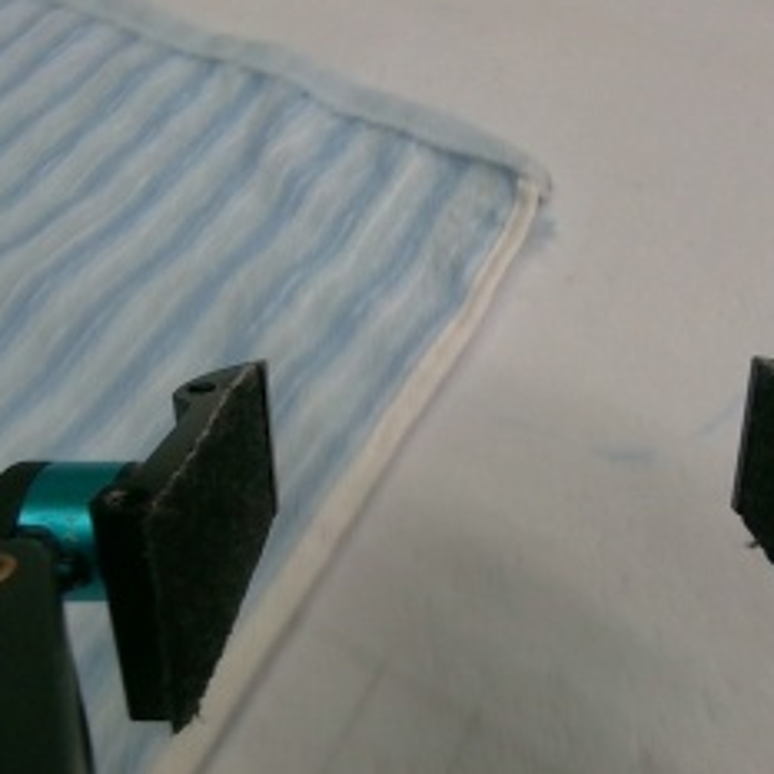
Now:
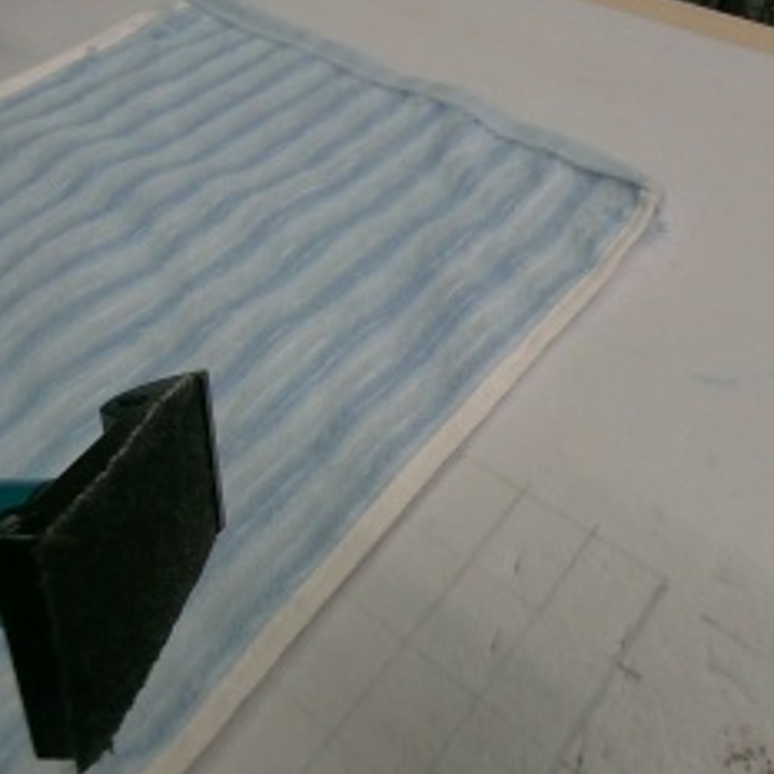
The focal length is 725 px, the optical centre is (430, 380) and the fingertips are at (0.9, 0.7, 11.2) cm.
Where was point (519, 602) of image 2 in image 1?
out of view
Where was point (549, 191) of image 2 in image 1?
[402, 190]
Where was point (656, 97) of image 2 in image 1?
[536, 32]
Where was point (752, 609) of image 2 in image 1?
out of view
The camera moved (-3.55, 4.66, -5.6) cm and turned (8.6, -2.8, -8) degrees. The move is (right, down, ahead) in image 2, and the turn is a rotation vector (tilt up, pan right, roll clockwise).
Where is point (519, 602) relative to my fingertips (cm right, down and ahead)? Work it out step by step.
Match in image 1: out of view, so can't triangulate
Estimated depth ≈ 16.3 cm
Right of the camera = (x − centre x) × depth / focal length = (519 − 430) × 16.3 / 725 = 2.0 cm
Down from the camera = (y − centre y) × depth / focal length = (602 − 380) × 16.3 / 725 = 5.0 cm
From the fingertips = (right, down, depth) − fingertips = (2.0, 5.0, 16.3) − (0.9, 0.7, 11.2) = (1.1, 4.3, 5.1) cm
Would the fingertips close on that exact spot? no
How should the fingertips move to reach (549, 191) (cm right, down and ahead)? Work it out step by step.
Match in image 1: (402, 190)
Lens distortion: small
With the camera's turn undone = (402, 190) rotated by (-8.6, 2.8, 8) degrees = (456, 303)
Parallax in y = 303 − 191 = 112 px
Pixels from centre = 303 − 380 = -77 px
Depth = (focal length × move down − pixels from centre × move ahead) / parallax = (725 × 4.66 − (-77) × (-5.6)) / 112 = (3378.5 − 431.2) / 112 = 2947.3 / 112 = 26.3 cm
Right of the camera = (x − centre x) × depth / focal length = (549 − 430) × 26.3 / 725 = 4.3 cm
Down from the camera = (y − centre y) × depth / focal length = (191 − 380) × 26.3 / 725 = -6.9 cm
From the fingertips = (right, down, depth) − fingertips = (4.3, -6.9, 26.3) − (0.9, 0.7, 11.2) = (3.4, -7.6, 15.1) cm
Would the fingertips close on that exact spot? no
